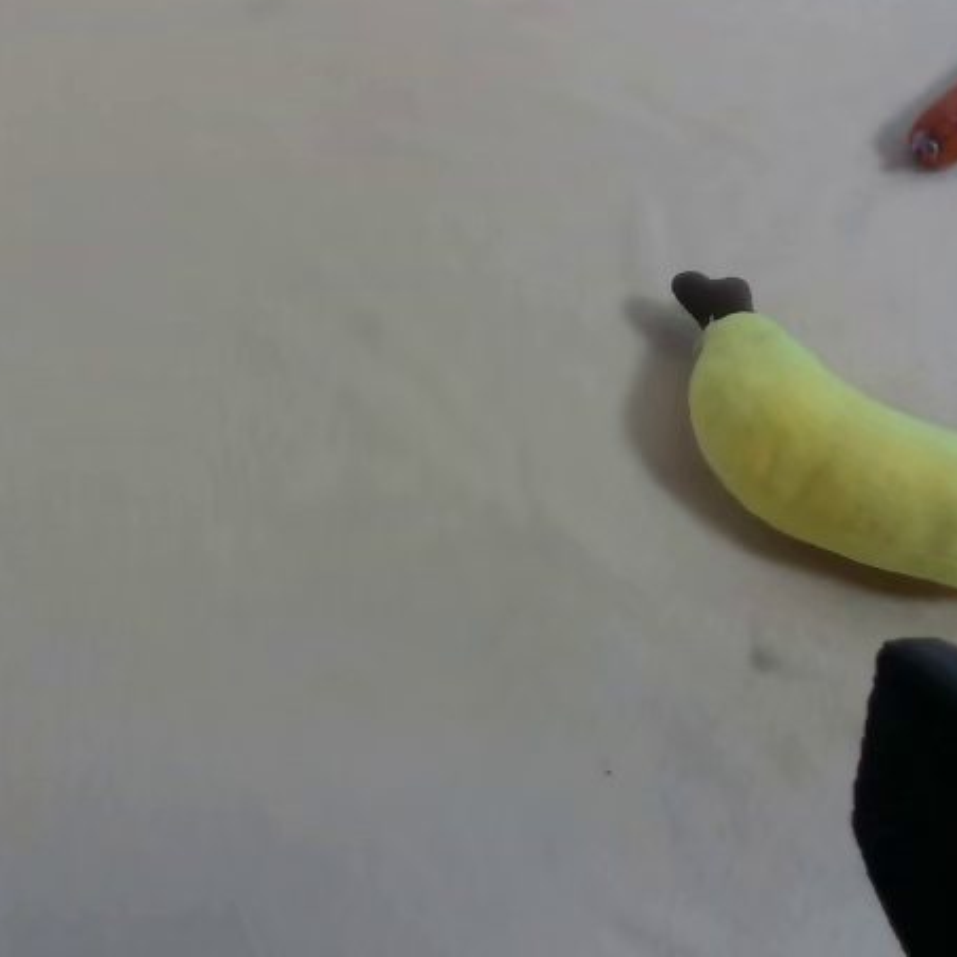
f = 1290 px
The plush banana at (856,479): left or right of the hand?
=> right
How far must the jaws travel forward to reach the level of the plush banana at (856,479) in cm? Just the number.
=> 25.3
